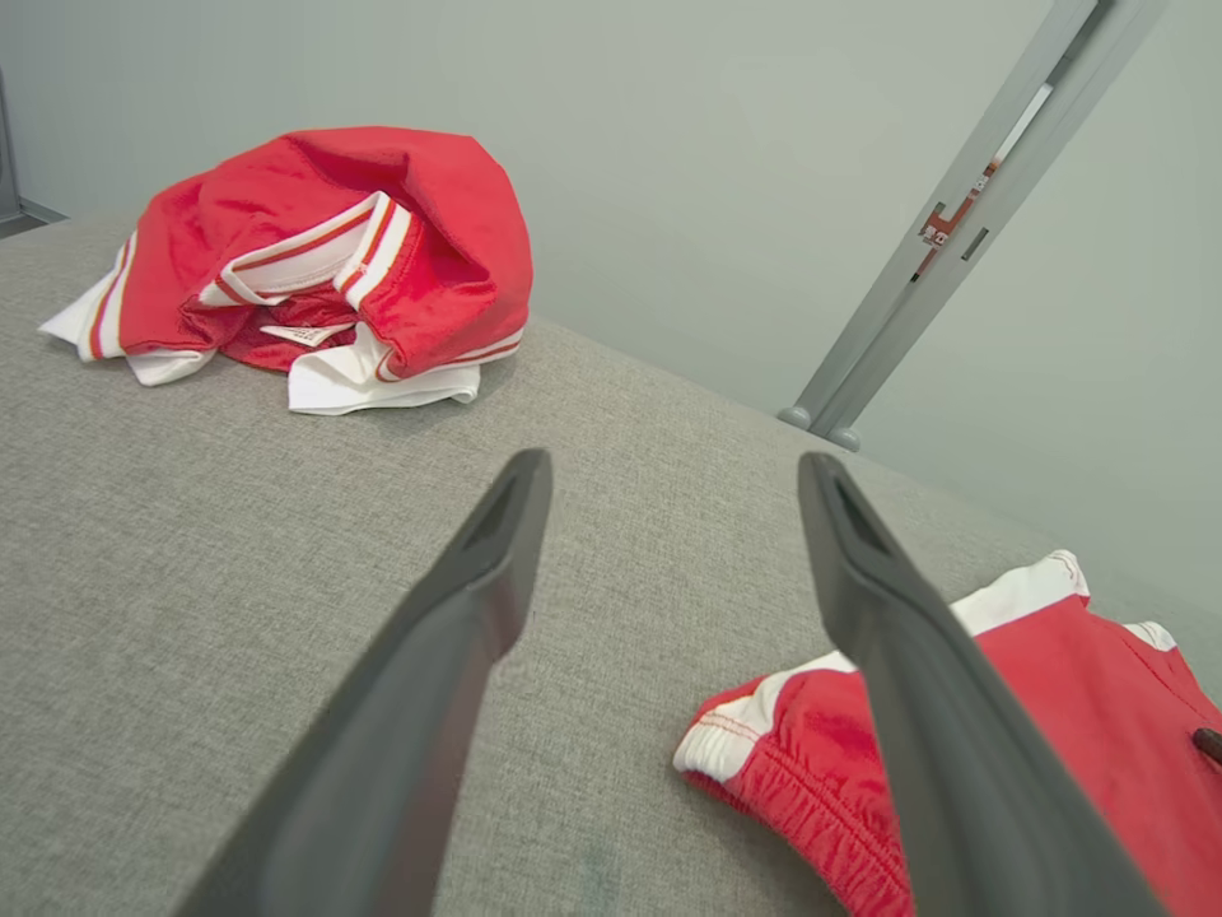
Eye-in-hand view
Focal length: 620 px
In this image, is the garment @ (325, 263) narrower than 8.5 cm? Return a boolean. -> False
